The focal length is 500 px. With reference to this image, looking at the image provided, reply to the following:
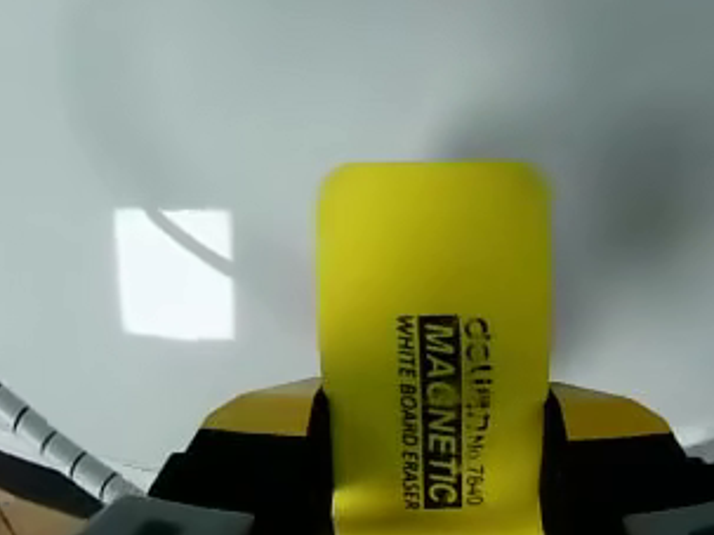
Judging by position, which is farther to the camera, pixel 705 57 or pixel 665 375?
pixel 665 375

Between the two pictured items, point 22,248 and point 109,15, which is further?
point 22,248

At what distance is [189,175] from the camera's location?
19.4cm

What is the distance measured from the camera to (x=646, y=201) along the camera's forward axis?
0.615 ft

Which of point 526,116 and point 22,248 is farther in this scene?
point 22,248

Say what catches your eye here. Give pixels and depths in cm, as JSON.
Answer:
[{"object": "yellow eraser", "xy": [430, 378], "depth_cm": 9.4}]

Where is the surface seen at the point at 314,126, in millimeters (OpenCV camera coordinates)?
(-17, -54, 188)

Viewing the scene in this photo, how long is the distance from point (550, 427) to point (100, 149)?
0.199m

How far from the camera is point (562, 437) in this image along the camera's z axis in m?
0.081

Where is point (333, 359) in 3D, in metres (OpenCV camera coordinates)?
(-0.005, 0.018, 0.097)

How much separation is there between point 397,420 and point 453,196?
4.6cm

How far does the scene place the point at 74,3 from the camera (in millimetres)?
182

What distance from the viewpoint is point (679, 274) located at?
7.61 inches

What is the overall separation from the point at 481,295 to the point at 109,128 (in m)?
0.176

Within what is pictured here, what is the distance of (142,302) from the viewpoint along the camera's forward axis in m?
0.205

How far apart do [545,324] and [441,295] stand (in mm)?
21

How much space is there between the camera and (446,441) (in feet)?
0.308

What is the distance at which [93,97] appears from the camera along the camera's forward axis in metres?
0.190
